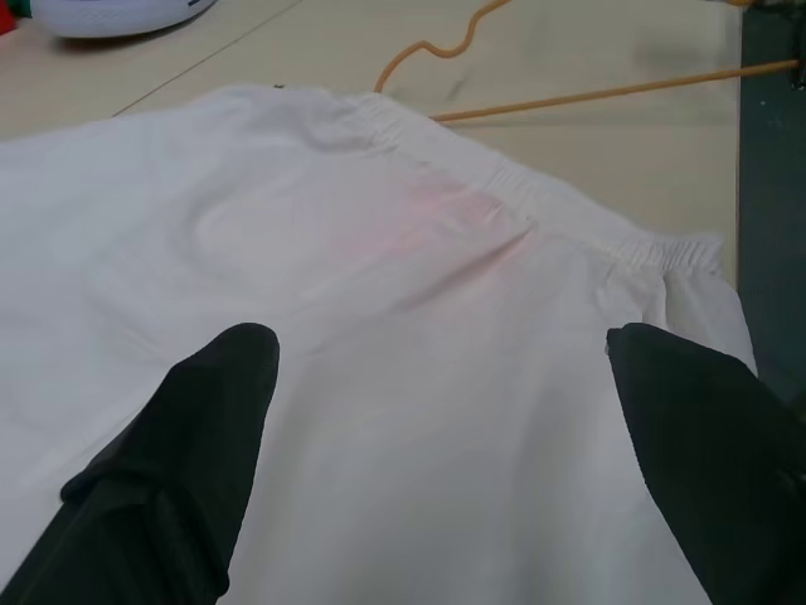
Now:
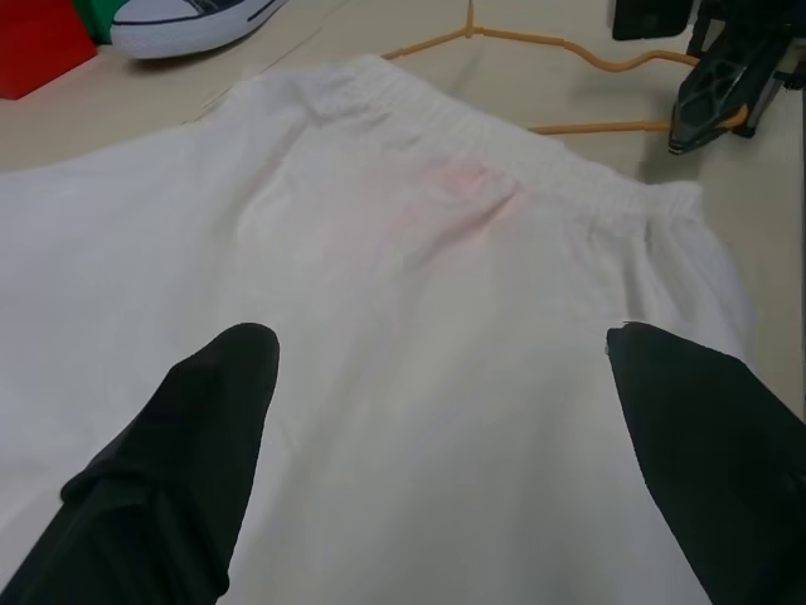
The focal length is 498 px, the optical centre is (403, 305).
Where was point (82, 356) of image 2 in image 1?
out of view
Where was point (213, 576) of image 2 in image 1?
on the gripper
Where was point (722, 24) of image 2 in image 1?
moved
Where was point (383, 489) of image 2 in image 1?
[312, 516]
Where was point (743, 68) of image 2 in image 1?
moved
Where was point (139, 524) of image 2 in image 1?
on the gripper
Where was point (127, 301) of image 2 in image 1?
[40, 307]
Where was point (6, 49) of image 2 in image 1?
out of view
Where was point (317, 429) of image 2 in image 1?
hidden
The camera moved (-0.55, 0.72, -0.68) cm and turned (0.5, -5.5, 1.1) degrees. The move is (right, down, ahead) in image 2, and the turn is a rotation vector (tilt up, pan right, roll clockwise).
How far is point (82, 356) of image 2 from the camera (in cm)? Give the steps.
Same point in image 1: out of view, so can't triangulate
Depth ≈ 20.7 cm
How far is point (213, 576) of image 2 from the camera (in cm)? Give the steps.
Same point in image 1: it moves with the camera, so can't triangulate
Depth ≈ 6.7 cm
